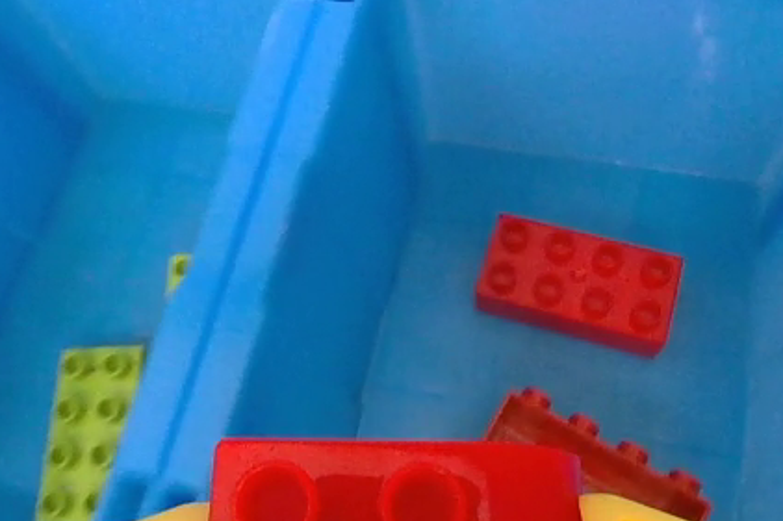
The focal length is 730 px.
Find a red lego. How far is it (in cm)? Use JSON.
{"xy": [600, 290], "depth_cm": 23.9}
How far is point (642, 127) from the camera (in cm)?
24.6
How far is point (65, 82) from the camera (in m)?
0.293
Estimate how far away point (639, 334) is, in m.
0.233
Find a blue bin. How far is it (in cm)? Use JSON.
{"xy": [731, 88], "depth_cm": 21.7}
